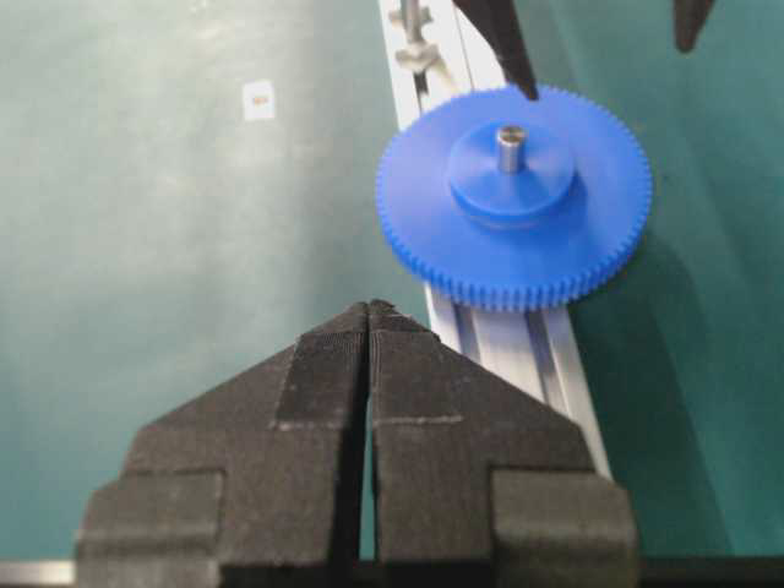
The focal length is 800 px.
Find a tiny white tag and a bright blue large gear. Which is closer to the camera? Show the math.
Tiny white tag: pixel (257, 92), depth ~ 48.4 cm
Bright blue large gear: pixel (529, 239), depth ~ 33.5 cm
Depths: 33.5 < 48.4
Answer: bright blue large gear
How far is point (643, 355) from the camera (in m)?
0.360
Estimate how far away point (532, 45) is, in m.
0.474
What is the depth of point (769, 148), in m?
0.413
